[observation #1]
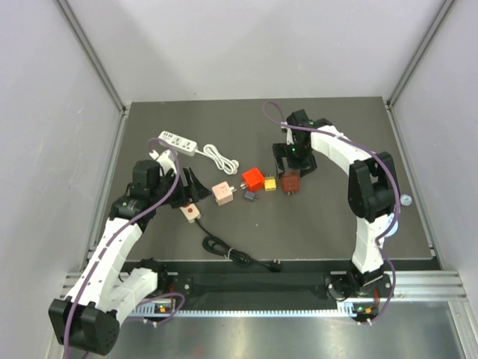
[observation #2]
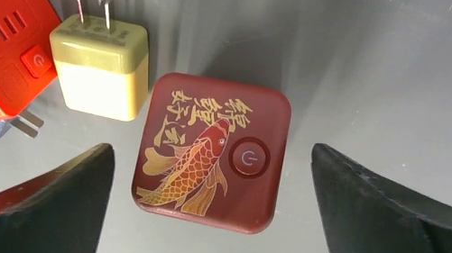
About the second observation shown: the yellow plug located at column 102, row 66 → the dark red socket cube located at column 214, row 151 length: 6.9 cm.
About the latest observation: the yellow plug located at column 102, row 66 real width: 4.4 cm.
